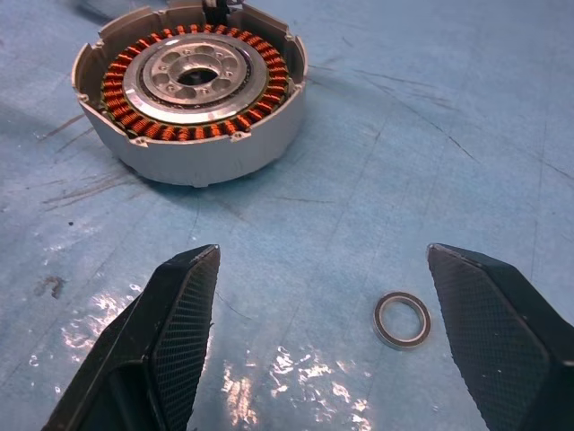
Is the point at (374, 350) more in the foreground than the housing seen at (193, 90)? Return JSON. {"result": true}
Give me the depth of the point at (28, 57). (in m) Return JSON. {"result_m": 0.20}
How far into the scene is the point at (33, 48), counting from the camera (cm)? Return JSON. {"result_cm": 20}
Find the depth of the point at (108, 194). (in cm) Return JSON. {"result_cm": 16}
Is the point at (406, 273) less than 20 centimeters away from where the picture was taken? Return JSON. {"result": true}
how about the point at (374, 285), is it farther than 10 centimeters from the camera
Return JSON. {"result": true}
